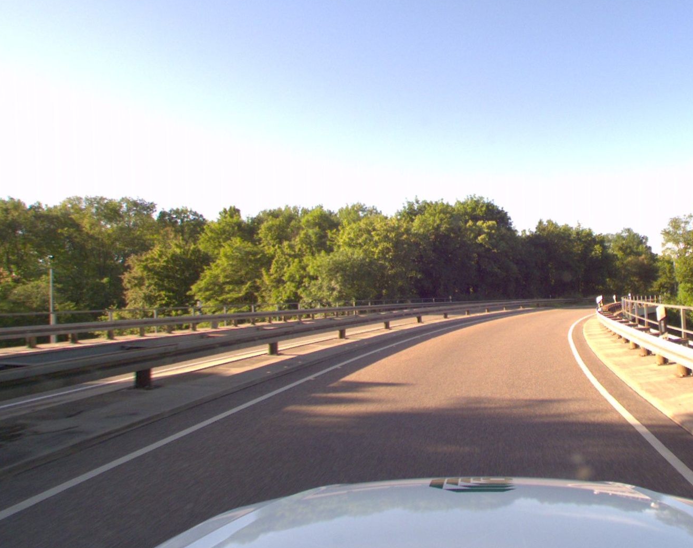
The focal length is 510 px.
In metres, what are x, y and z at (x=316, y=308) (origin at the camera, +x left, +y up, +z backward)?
(1.82, -2.44, -37.95)

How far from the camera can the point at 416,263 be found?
49.0 m

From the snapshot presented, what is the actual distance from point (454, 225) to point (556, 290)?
1072 inches

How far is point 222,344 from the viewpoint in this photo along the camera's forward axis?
9.66 metres

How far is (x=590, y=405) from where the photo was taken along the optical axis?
20.5ft

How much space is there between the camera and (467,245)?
5227 centimetres

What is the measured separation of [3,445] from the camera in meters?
5.57

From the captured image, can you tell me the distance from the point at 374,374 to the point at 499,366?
8.61 ft

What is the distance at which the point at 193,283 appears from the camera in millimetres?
62576

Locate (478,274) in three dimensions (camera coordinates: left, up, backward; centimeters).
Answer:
(-1596, -9, -5897)

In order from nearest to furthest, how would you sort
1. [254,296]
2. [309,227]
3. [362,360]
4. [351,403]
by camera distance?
[351,403] → [362,360] → [254,296] → [309,227]

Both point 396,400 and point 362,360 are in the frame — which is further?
point 362,360

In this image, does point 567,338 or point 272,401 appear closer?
point 272,401

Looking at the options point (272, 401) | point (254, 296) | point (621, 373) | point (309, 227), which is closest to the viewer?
point (272, 401)

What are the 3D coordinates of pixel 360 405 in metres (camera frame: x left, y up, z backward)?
(-0.24, -1.72, -6.85)

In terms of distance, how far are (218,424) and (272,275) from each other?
5281 cm

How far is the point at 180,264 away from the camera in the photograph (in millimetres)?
62002

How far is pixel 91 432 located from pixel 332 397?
2872 millimetres

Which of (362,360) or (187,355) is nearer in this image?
(187,355)

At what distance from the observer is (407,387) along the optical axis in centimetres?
811

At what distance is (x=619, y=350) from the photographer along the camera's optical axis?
1092 centimetres

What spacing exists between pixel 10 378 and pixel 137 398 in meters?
1.99

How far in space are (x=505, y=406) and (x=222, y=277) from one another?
50118 millimetres
